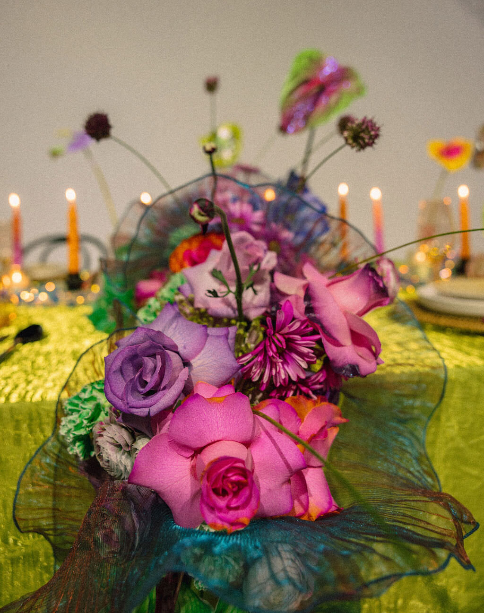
farther-by the green carnation at (83, 418) vs the purple rose at (167, 363) (centimetres): 5
distance between the purple rose at (167, 363) and the orange taper candle at (72, 234) (centimetres): 78
farther one between the scabiosa seed pod at (359, 132) and the flower stem at (234, 260): scabiosa seed pod
the surface at (416, 450)/the orange taper candle at (72, 234) farther from lens: orange taper candle at (72, 234)
3D dist the green carnation at (83, 418) to the flower stem at (234, 260) (centimetres): 17
the surface at (306, 514) z-depth (centimetres): 35
the surface at (267, 193) / the surface at (481, 417) distance (centimetres): 37
